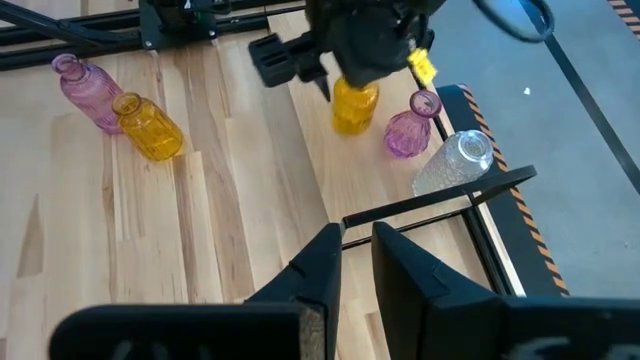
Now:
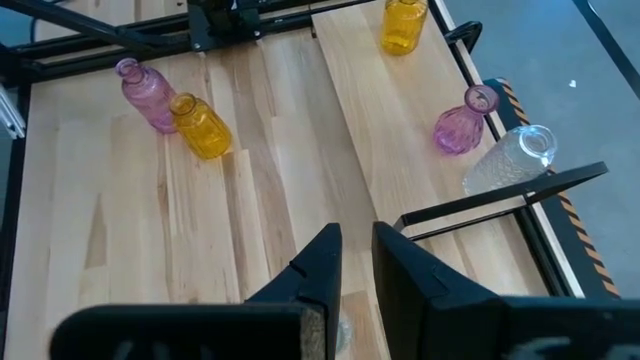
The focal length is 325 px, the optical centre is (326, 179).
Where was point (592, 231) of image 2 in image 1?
[543, 230]
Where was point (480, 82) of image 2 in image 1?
[432, 88]
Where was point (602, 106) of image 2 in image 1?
[552, 113]
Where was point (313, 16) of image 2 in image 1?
[269, 18]
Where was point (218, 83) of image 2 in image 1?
[171, 83]
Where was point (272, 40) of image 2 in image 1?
[228, 40]
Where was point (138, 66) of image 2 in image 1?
[78, 62]
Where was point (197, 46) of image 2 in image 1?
[148, 44]
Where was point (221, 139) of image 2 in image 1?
[171, 140]
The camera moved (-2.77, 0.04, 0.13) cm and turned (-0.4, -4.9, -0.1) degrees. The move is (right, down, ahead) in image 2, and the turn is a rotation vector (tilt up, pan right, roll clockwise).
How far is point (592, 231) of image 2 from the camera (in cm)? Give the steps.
Match in image 1: (543, 230)
Lens distortion: small
With the camera's turn undone = (543, 230) rotated by (0.4, 4.9, 0.1) degrees = (585, 231)
Parallax in x = 585 - 592 = -7 px, too small to triangulate
Estimated depth ≈ 129.4 cm
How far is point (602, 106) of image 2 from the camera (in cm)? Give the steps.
Match in image 1: (552, 113)
Lens distortion: small
With the camera's turn undone = (552, 113) rotated by (0.4, 4.9, 0.1) degrees = (596, 107)
Parallax in x = 596 - 602 = -6 px, too small to triangulate
Estimated depth ≈ 149.6 cm
